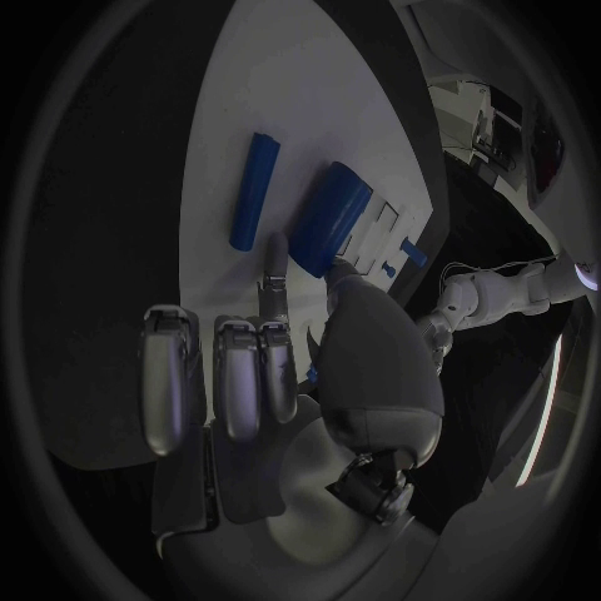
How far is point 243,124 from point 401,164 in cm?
16.9

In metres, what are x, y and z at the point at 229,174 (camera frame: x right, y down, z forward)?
(-0.036, -0.054, 0.077)

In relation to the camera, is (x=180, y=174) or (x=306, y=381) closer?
(x=180, y=174)

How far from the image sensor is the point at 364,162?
0.118m

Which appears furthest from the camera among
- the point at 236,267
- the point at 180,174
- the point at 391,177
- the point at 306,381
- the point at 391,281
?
the point at 306,381

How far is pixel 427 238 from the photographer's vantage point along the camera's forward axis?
1.114 ft

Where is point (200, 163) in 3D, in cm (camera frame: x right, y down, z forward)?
(-4.8, -5.5, 6.5)

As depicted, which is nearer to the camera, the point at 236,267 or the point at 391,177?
the point at 236,267

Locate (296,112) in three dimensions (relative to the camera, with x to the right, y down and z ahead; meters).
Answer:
(-0.001, -0.086, 0.073)

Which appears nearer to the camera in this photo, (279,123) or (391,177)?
(279,123)

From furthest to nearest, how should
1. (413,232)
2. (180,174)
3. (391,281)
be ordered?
(391,281)
(413,232)
(180,174)

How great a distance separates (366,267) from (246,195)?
5.65 inches

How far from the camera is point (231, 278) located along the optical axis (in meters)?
0.115

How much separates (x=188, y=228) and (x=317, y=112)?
0.095 meters

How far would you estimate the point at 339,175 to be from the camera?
91 mm

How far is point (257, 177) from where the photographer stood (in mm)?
72

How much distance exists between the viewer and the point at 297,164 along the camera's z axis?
0.094 m

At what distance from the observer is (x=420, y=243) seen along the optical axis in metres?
0.316

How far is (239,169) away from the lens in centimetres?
7.8

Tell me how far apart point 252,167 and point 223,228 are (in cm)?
3.6

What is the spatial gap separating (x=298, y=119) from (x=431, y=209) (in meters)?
0.330

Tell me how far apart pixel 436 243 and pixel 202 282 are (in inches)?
25.26

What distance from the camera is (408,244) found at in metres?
0.221
